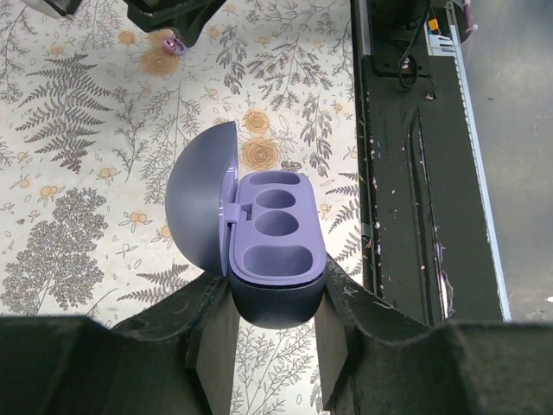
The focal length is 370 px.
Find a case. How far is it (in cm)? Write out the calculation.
Position in the image: (244, 224)
Endpoints: (182, 152), (321, 294)
Span in pixels = √((321 − 182)² + (294 − 152)²) = 199 px
Real span ≈ 5.6 cm
Distance = focal length × real span / span in pixels = 370 × 5.6 / 199 = 10.4 cm
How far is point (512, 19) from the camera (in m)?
0.505
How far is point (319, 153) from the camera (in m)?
0.413
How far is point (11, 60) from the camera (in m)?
0.428
